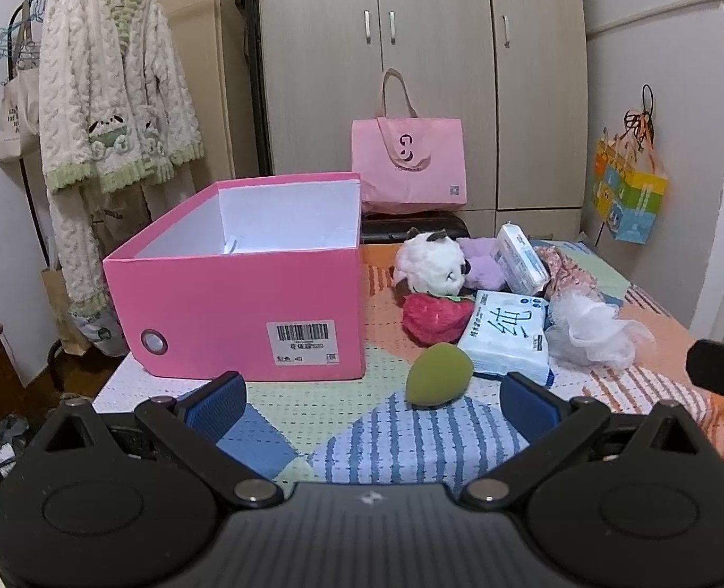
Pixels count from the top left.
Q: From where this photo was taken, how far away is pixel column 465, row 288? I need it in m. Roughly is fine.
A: Roughly 0.43m from the viewpoint.
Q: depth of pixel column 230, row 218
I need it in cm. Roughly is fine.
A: Around 54cm.
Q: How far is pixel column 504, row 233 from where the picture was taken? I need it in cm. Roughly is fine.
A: Around 40cm.
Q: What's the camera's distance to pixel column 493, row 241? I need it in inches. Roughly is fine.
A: I'd say 18in.
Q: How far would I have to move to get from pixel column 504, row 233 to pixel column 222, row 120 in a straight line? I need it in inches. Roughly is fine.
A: roughly 44in
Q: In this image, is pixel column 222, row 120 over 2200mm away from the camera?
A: no
